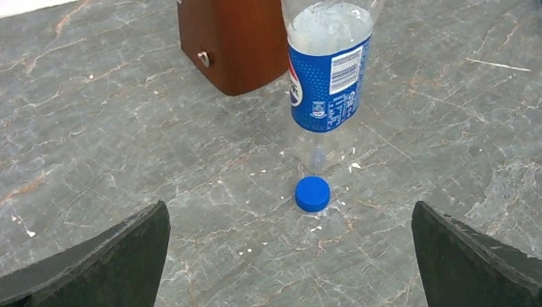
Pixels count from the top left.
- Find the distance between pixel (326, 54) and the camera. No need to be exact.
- 26 centimeters
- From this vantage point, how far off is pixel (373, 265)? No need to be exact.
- 33 centimeters
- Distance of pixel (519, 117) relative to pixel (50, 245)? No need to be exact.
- 45 centimeters
